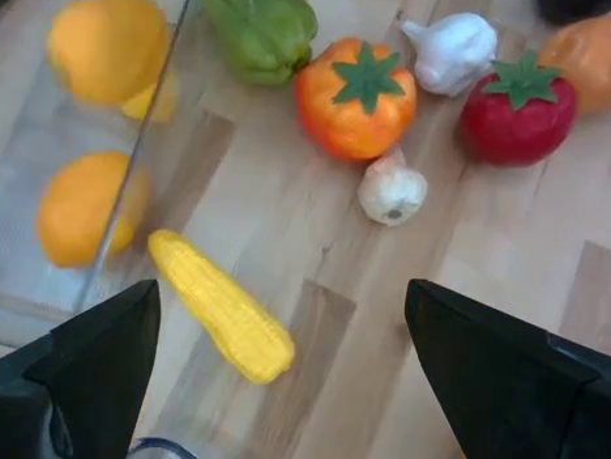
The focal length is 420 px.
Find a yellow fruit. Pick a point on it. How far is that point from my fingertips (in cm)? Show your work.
Where the fingertips would meet: at (283, 303), depth ≈ 11.0 cm
Yellow fruit: at (107, 42), depth ≈ 23.1 cm
Forward = object depth − fingertip depth = 23.1 − 11.0 = 12.1 cm
Right of the fingertips ≈ -8.5 cm
Down from the fingertips ≈ -12.1 cm
Total distance = √(forward² + right² + down²) = √(12.1² + (-8.5)² + (-12.1)²) = 19.1 cm
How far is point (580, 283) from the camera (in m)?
0.297
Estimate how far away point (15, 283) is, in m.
0.294
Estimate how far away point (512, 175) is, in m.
0.316
